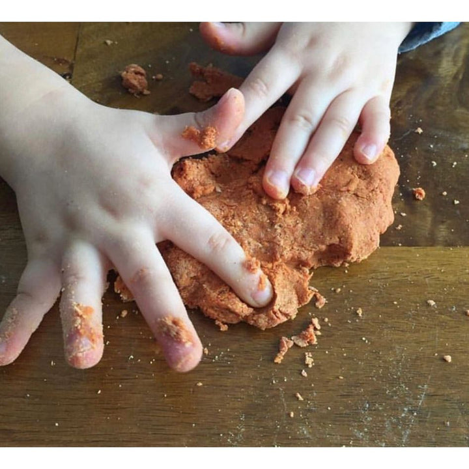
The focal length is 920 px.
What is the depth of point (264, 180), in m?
0.35
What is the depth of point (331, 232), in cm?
34.4
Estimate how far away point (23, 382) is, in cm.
32.8
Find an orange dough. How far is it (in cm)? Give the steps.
Position in the image: (280, 223)
Opposite edges: (169, 266), (397, 176)
Size in pixels = √((397 − 169)² + (266 − 176)²) = 245 px
True size ≈ 9.3 cm
Depth = focal length × true size / size in pixels = 920 × 9.3 / 245 = 34.9 cm
